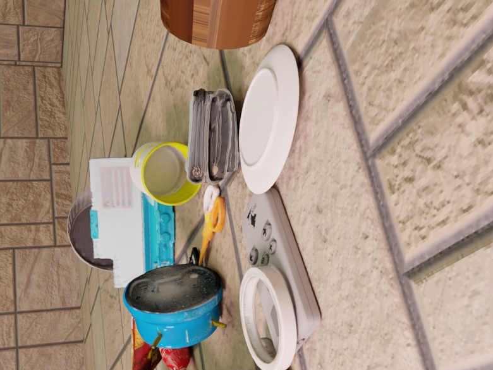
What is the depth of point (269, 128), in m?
0.525
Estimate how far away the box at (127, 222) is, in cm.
96.7
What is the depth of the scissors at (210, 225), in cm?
73.1
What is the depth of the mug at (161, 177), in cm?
79.1
